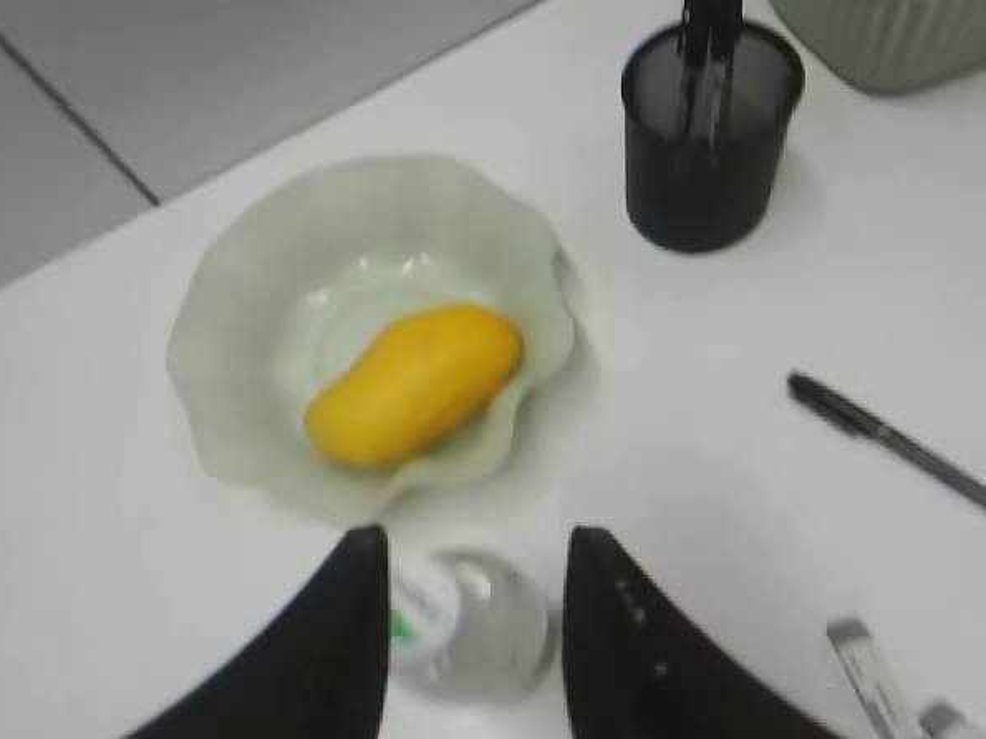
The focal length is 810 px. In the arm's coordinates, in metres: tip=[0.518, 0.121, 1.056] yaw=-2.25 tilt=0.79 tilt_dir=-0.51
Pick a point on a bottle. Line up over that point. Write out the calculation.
Bottle: at (473, 620)
Where the gripper would land: (561, 679)
Gap right in the picture ≈ -0.019 m
Gap up in the picture ≈ 0.009 m
Picture right, in the arm's axes = (cos(yaw), sin(yaw)) = (cos(-2.25), sin(-2.25)) = (-0.628, -0.778)
Picture up, in the arm's axes = (-sin(yaw), cos(yaw)) = (0.778, -0.628)
Move = gap right · picture right + gap up · picture up = -0.019 · (-0.628, -0.778) + 0.009 · (0.778, -0.628) = (0.019, 0.009) m
Goal = tip + move = (0.518, 0.121) + (0.019, 0.009) = (0.537, 0.130) m
Length of the move = √(0.019² + 0.009²) = 0.021 m
Lined up already (within 0.02 m)? 0.021 ≥ 0.02, so no
